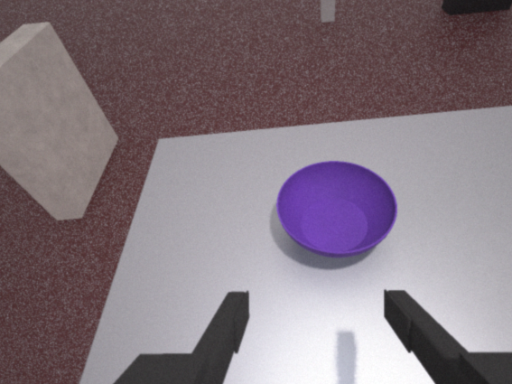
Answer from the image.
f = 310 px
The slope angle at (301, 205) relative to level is 46°.
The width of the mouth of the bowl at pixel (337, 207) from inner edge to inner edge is 9.3 centimetres.
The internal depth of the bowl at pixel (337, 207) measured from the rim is 3.0 centimetres.
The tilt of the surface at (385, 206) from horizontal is 62°.
